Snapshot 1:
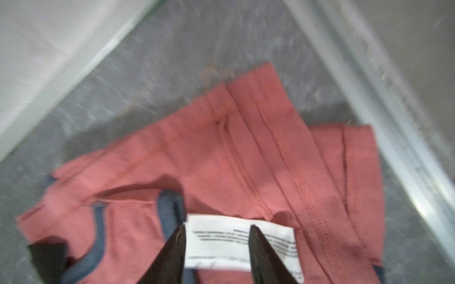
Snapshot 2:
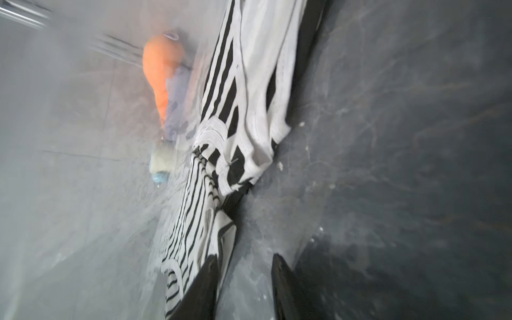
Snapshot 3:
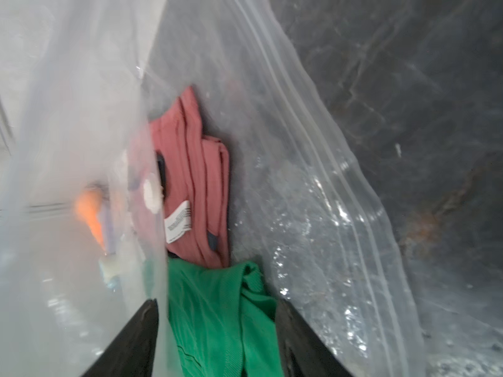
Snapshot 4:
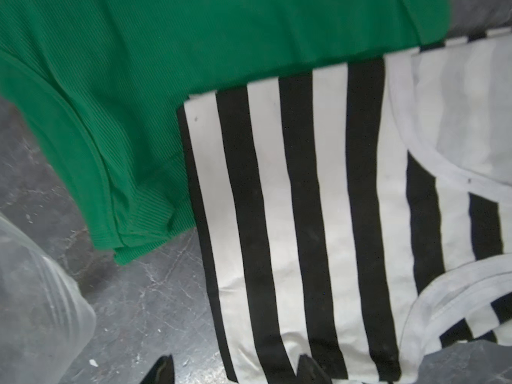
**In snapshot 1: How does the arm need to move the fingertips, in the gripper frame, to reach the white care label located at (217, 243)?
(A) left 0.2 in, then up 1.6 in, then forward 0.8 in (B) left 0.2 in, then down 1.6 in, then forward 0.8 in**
B

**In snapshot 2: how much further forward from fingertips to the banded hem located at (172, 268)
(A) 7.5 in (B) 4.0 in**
B

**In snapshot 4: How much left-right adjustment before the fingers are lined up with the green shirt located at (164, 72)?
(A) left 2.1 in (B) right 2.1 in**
A

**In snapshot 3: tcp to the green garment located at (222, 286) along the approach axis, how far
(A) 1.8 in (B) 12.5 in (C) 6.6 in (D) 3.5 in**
D

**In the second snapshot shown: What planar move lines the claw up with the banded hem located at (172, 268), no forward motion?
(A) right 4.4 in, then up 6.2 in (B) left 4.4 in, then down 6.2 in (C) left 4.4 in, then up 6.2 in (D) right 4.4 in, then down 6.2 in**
B

